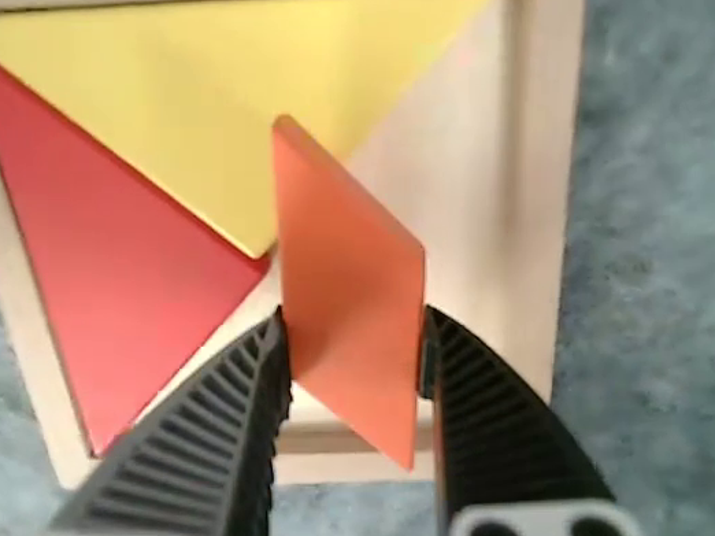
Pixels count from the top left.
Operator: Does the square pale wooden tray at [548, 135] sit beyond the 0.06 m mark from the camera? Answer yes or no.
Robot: yes
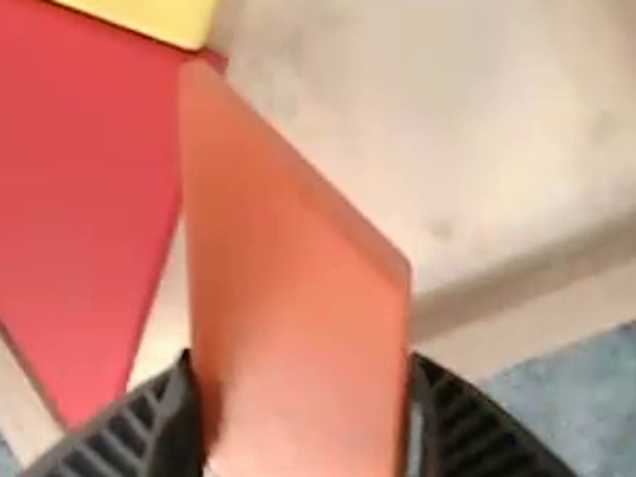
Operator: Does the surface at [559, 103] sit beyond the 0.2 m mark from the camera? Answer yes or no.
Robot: no
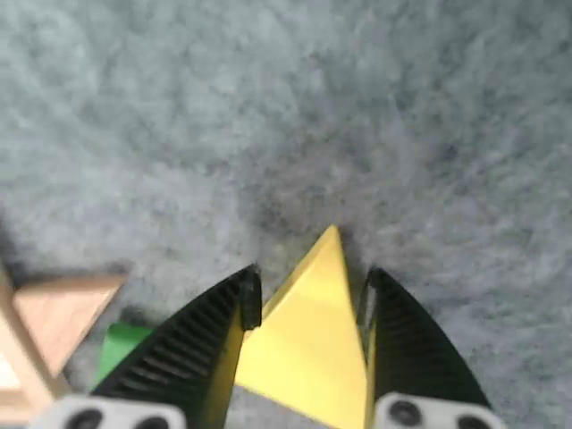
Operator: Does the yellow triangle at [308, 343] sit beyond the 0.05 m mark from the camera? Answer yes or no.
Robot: yes
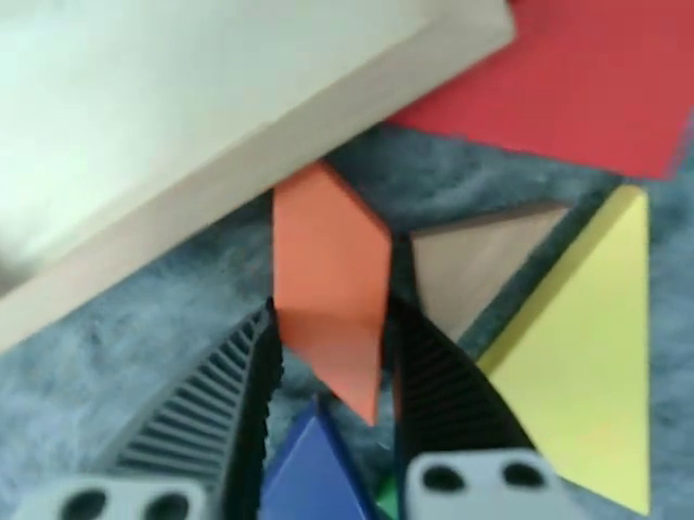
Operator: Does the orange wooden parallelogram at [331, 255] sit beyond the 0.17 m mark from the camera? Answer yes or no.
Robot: no
